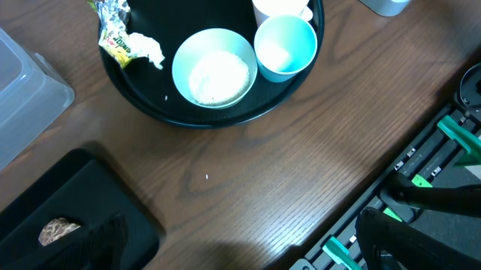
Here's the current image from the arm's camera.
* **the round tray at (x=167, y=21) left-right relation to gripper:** left
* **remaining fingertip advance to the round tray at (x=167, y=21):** 38.0 cm
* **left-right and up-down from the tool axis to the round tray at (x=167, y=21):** 12.5 cm to the left, then 6.5 cm up
